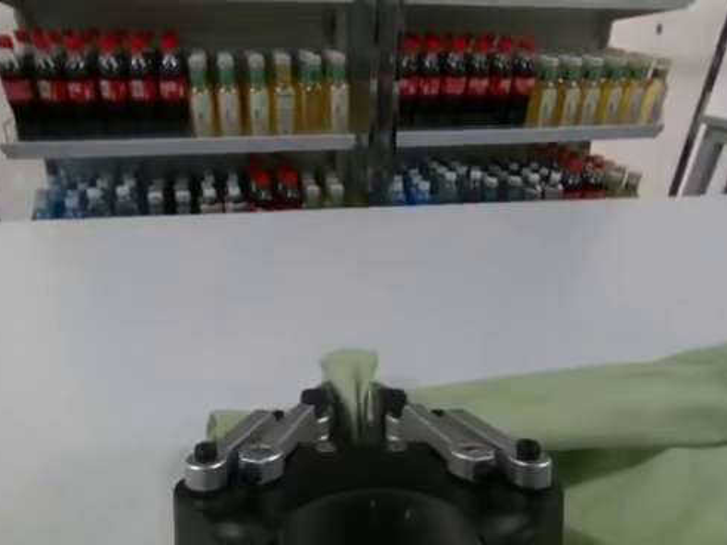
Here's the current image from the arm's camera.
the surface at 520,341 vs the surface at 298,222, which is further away surface at 298,222
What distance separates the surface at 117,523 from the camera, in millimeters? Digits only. 215
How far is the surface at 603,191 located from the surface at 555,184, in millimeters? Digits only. 196
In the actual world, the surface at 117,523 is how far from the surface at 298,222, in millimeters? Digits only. 380
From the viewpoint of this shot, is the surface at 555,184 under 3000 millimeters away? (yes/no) yes
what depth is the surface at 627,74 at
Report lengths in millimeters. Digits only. 1526
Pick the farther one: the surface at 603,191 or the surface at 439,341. surface at 603,191
